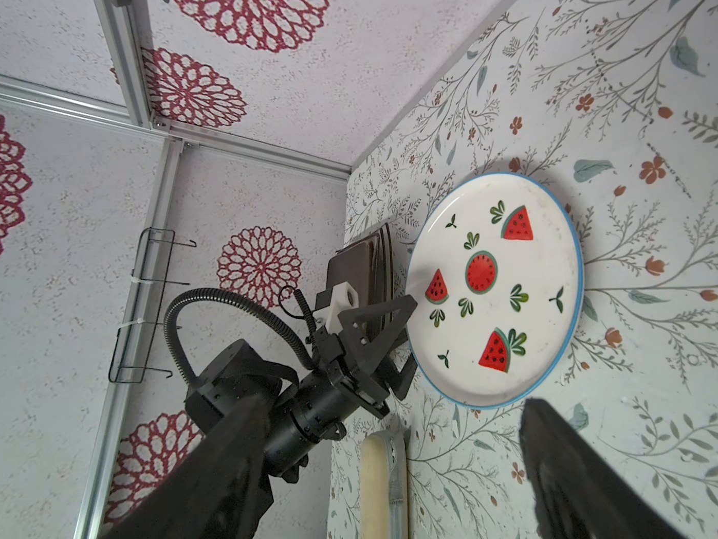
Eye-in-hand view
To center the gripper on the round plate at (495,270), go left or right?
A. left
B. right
B

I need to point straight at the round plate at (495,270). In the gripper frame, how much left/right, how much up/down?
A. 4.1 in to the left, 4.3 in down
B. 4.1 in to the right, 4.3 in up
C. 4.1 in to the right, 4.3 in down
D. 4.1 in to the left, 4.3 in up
C

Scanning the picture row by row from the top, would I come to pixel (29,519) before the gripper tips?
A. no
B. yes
A

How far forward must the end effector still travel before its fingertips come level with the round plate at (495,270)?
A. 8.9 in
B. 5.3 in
A

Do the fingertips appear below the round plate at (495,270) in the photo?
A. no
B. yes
B

